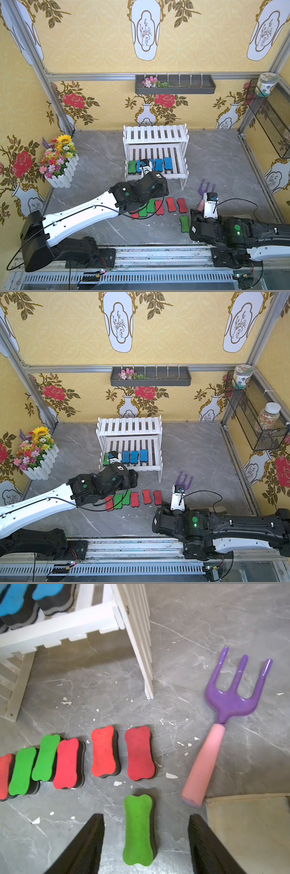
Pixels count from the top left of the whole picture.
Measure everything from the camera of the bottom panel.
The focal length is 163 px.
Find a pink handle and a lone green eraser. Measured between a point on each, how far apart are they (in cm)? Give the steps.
Pink handle: pixel (204, 766), depth ≈ 20.2 cm
Lone green eraser: pixel (138, 830), depth ≈ 19.4 cm
Gap across the image ≈ 10.6 cm
Depth gap = 20.2 - 19.4 = 0.8 cm
Distance = sqrt(gap across the image^2 + depth gap^2) = sqrt(10.6^2 + 0.8^2) = 10.6 cm
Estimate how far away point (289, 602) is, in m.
0.278
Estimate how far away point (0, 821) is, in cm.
25.9
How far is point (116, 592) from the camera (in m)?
0.135
